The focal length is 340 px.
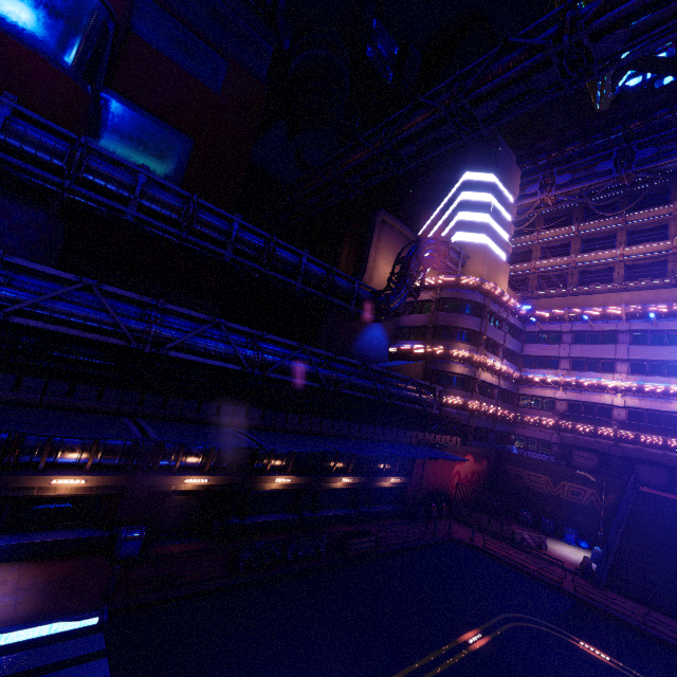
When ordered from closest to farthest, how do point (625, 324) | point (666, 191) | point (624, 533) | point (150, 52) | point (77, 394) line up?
1. point (77, 394)
2. point (624, 533)
3. point (150, 52)
4. point (625, 324)
5. point (666, 191)

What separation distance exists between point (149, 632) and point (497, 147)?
4862cm

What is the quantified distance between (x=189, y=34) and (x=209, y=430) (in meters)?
32.6

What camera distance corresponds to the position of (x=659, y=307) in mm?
32344

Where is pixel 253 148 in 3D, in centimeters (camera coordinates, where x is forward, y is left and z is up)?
(4344, 1093, 2437)

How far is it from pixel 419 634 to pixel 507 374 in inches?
1217

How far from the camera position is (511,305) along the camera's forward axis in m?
38.7

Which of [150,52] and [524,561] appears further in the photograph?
[150,52]

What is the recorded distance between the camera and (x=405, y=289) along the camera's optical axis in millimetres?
30250

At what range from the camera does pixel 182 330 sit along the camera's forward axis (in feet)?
51.4

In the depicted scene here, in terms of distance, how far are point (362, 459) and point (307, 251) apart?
1509cm

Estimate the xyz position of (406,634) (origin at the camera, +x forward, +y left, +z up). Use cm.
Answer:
(1315, -265, -1148)

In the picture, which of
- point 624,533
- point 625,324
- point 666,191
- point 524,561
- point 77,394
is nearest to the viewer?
point 77,394

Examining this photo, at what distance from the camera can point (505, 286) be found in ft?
131

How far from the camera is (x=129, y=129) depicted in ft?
82.4

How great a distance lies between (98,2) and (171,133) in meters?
9.42

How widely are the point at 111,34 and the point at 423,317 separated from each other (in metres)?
32.2

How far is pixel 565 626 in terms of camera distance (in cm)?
1597

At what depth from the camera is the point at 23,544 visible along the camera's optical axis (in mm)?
12617

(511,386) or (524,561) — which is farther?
(511,386)

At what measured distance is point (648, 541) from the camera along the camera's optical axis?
23328mm

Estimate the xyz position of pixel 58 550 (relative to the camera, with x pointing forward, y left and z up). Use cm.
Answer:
(1326, 1096, -831)
